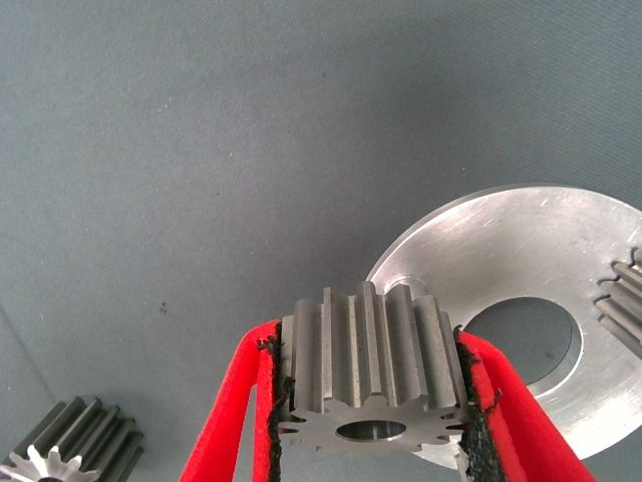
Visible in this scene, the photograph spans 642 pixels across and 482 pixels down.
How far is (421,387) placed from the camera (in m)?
0.07

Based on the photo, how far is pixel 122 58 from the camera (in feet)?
0.45

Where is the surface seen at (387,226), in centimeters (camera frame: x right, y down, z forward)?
(2.3, -0.8, 15.3)

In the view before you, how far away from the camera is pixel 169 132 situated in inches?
5.66

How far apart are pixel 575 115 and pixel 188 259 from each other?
15.6cm

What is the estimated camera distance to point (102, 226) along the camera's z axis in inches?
6.18

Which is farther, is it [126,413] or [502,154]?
[126,413]

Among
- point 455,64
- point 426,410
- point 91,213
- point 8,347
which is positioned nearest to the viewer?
point 426,410

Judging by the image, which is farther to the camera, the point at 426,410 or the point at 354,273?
the point at 354,273

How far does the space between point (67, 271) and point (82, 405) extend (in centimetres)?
7.1

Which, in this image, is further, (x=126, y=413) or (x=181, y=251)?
(x=126, y=413)

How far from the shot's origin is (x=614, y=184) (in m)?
0.14

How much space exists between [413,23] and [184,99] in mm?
84

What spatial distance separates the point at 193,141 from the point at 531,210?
127 mm

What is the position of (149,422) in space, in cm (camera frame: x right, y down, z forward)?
(-8.8, 8.6, 19.1)

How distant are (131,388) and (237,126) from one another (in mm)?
133

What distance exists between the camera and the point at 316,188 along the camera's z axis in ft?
0.49

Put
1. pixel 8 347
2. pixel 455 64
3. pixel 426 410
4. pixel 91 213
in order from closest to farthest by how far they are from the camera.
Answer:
pixel 426 410
pixel 455 64
pixel 91 213
pixel 8 347

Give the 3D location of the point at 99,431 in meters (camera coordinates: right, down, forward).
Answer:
(-0.103, 0.084, 0.176)

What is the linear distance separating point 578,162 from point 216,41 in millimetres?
136

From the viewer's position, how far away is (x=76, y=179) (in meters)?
0.15

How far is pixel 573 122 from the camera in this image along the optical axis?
13.8cm

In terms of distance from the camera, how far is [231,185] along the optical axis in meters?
0.15
